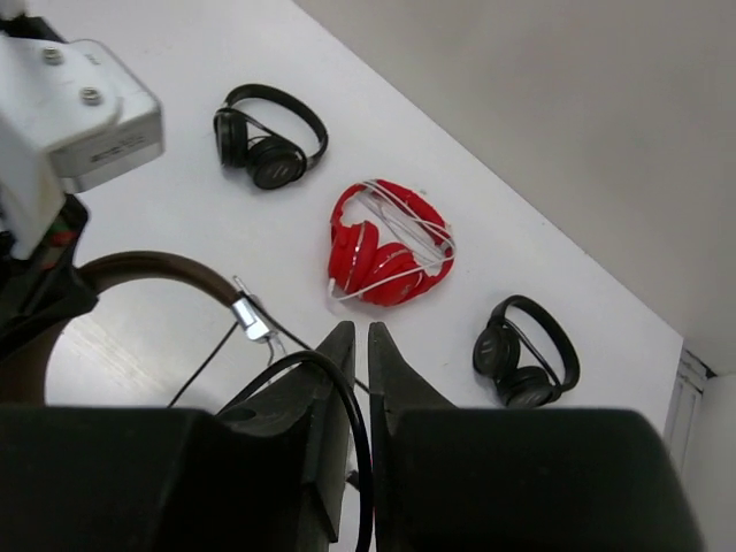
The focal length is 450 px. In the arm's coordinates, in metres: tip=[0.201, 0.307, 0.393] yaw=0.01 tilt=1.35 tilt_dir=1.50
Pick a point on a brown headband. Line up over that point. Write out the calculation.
Brown headband: at (24, 368)
Spot straight below the gripper: (251, 445)
Offset right in the picture ≈ -0.143 m
Offset up in the picture ≈ 0.012 m
Picture right, in the arm's axes = (cos(yaw), sin(yaw)) = (cos(0.01), sin(0.01)) = (1.000, 0.010)
Picture up, in the arm's axes = (-sin(yaw), cos(yaw)) = (-0.010, 1.000)
Move = offset right × picture right + offset up × picture up = -0.143 × (1.000, 0.010) + 0.012 × (-0.010, 1.000) = (-0.143, 0.011) m
New position = tip + move = (0.201, 0.307) + (-0.143, 0.011) = (0.058, 0.318) m
Distance to move = √((-0.143)² + 0.011²) = 0.143 m
Lined up to begin with (within 0.02 m)? 0.143 ≥ 0.02, so no
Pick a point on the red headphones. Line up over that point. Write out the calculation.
Red headphones: at (361, 265)
Spot straight below the gripper: (251, 445)
Offset right in the picture ≈ 0.095 m
Offset up in the picture ≈ 0.195 m
Picture right, in the arm's axes = (cos(yaw), sin(yaw)) = (cos(0.01), sin(0.01)) = (1.000, 0.010)
Picture up, in the arm's axes = (-sin(yaw), cos(yaw)) = (-0.010, 1.000)
Move = offset right × picture right + offset up × picture up = 0.095 × (1.000, 0.010) + 0.195 × (-0.010, 1.000) = (0.093, 0.196) m
New position = tip + move = (0.201, 0.307) + (0.093, 0.196) = (0.294, 0.503) m
Distance to move = √(0.093² + 0.196²) = 0.217 m
Lined up to begin with (within 0.02 m)? 0.217 ≥ 0.02, so no
